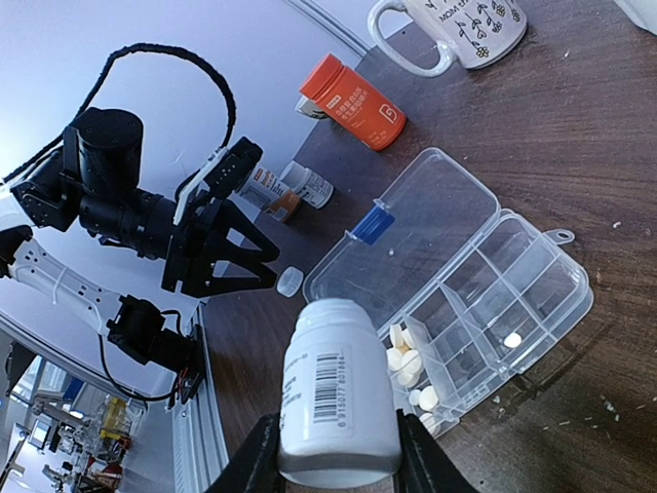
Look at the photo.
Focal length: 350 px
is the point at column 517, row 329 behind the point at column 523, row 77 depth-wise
no
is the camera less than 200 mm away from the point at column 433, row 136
no
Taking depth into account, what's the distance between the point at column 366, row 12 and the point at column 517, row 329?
~775 mm
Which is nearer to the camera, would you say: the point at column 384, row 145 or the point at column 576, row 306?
the point at column 576, row 306
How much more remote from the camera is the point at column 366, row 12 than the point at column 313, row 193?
~269 mm
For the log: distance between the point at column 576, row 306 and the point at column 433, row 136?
~209 mm
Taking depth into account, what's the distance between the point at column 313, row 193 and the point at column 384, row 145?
~100 mm
